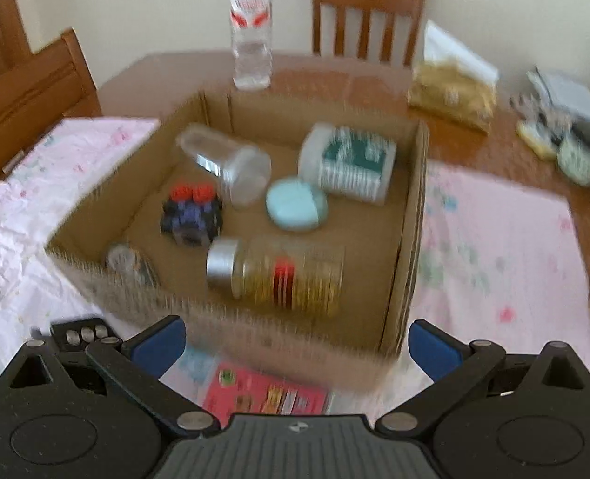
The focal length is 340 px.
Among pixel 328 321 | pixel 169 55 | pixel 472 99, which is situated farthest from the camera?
pixel 169 55

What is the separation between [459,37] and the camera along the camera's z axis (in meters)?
0.985

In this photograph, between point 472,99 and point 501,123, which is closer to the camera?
point 472,99

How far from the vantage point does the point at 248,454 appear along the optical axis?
4.8 centimetres

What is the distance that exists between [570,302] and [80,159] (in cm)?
59.7

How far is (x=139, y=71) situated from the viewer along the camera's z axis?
0.589 m

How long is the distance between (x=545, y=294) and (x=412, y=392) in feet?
0.554

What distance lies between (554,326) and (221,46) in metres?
1.437

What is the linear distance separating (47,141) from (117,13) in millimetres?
1221

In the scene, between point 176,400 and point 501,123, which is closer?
point 176,400

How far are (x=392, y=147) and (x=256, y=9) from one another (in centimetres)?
28.9

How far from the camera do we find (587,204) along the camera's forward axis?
34.3cm

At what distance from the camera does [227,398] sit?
21.0cm

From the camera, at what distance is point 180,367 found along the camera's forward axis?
0.764ft

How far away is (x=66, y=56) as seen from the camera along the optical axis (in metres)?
0.495

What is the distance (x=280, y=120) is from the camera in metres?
0.357

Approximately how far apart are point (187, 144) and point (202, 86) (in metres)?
0.268

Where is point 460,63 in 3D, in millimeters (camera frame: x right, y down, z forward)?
(228, -243, 395)

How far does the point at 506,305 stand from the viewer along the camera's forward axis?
25.8 centimetres

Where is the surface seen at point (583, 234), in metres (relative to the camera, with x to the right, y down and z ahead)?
(0.348, -0.006, 0.310)

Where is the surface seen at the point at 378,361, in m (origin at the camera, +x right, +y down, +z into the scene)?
(0.041, 0.061, 0.161)

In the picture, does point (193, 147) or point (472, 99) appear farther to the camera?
point (472, 99)

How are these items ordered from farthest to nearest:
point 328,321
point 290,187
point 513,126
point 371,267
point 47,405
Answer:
point 513,126, point 290,187, point 371,267, point 328,321, point 47,405
